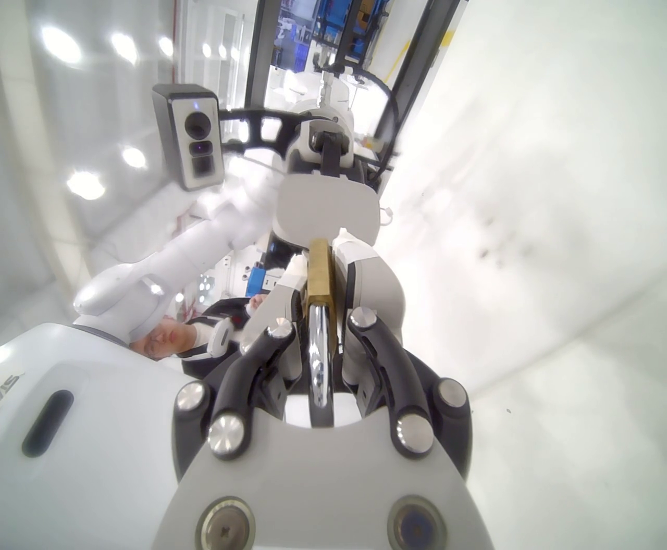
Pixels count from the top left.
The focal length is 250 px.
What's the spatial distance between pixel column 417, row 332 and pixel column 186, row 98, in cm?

approximately 34.0 centimetres

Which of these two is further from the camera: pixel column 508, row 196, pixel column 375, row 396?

pixel column 508, row 196

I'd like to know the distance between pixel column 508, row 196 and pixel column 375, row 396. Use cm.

approximately 25.3 centimetres

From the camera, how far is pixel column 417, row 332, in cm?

approximately 33.6 centimetres

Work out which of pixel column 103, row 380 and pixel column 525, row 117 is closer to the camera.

pixel column 525, row 117

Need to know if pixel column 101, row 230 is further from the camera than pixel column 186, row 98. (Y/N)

Y

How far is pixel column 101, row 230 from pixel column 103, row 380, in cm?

approximately 521.5 centimetres

